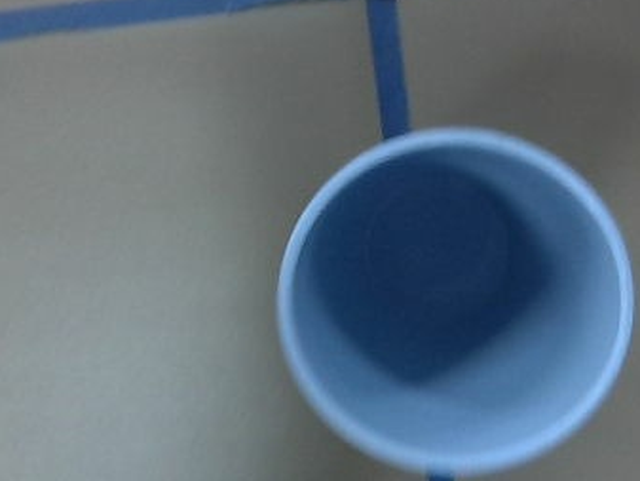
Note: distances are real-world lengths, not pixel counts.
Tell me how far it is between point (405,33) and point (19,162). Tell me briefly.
Between point (405,33) and point (19,162), the distance is 135mm.
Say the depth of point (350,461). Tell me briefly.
In this image, the depth of point (350,461) is roughly 316mm.
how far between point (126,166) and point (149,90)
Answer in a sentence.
A straight line from point (126,166) to point (149,90) would be 27mm long.
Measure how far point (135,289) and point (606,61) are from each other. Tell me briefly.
The distance of point (135,289) from point (606,61) is about 176mm.
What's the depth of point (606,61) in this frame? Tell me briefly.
The range from the camera to point (606,61) is 282mm.
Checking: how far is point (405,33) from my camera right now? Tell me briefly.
Point (405,33) sits 288mm from the camera.
